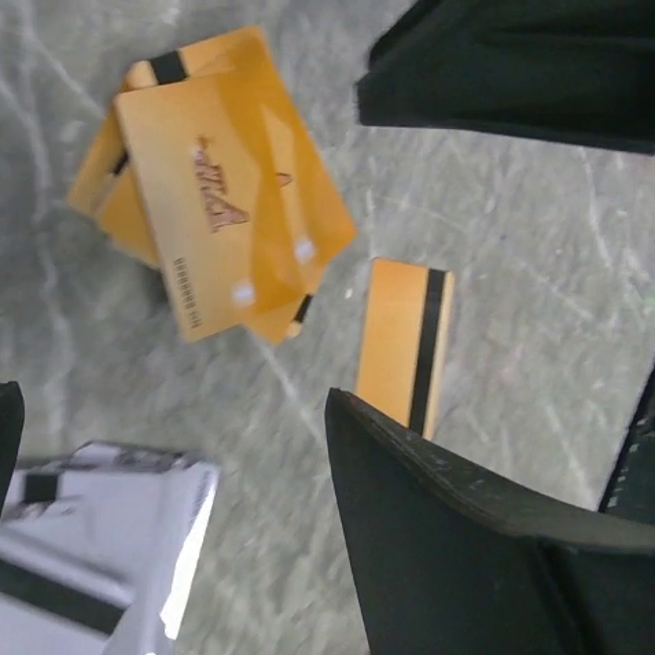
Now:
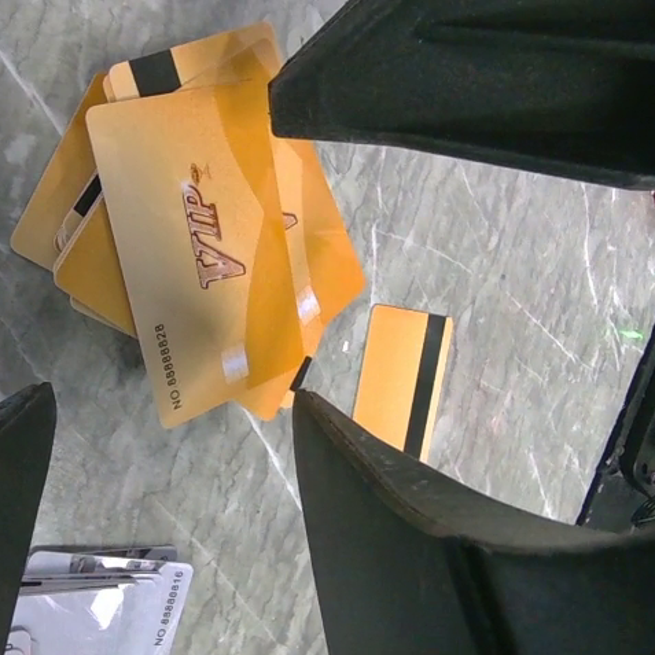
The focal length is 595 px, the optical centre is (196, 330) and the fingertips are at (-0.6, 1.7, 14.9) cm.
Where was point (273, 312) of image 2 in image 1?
[274, 252]
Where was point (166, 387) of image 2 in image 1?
[186, 309]
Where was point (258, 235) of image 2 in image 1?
[257, 190]
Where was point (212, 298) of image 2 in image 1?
[221, 240]
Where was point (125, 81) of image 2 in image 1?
[145, 74]
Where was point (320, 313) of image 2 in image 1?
[316, 256]
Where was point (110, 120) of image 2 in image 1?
[135, 103]
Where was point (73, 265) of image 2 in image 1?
[111, 212]
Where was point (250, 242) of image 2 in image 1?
[251, 195]
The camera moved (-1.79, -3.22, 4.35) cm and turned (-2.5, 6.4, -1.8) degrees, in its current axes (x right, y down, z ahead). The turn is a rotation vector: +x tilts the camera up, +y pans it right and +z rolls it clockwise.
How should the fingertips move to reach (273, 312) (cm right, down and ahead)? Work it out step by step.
In image 1: (274, 252)
Lens distortion: small
With the camera's turn undone = (274, 252) rotated by (2.5, -6.4, 1.8) degrees = (210, 228)
Shift in y = 228 - 312 = -84 px
Pixels from centre = 228 - 330 = -102 px
Depth = (focal length · move down - pixels from centre · move ahead) / shift = (595 · (-3.22) - (-102) · 4.35) / (-84) = (-1915.9 - (-443.7)) / (-84) = -1472.2 / (-84) = 17.5 cm
Right of the camera = (x - centre x) · depth / focal length = (273 - 196) · 17.5 / 595 = 2.3 cm
Down from the camera = (y - centre y) · depth / focal length = (312 - 330) · 17.5 / 595 = -0.5 cm
Offset = (right, down, depth) - fingertips = (2.3, -0.5, 17.5) - (-0.6, 1.7, 14.9) = (2.9, -2.2, 2.6) cm
Between the fingers? no
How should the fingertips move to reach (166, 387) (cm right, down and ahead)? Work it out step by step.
In image 1: (186, 309)
Lens distortion: small
With the camera's turn undone = (186, 309) rotated by (2.5, -6.4, 1.8) degrees = (120, 281)
Shift in y = 281 - 387 = -106 px
Pixels from centre = 281 - 330 = -49 px
Depth = (focal length · move down - pixels from centre · move ahead) / shift = (595 · (-3.22) - (-49) · 4.35) / (-106) = (-1915.9 - (-213.15)) / (-106) = -1702.75 / (-106) = 16.1 cm
Right of the camera = (x - centre x) · depth / focal length = (166 - 196) · 16.1 / 595 = -0.8 cm
Down from the camera = (y - centre y) · depth / focal length = (387 - 330) · 16.1 / 595 = 1.5 cm
Offset = (right, down, depth) - fingertips = (-0.8, 1.5, 16.1) - (-0.6, 1.7, 14.9) = (-0.2, -0.2, 1.2) cm
Between the fingers? maybe
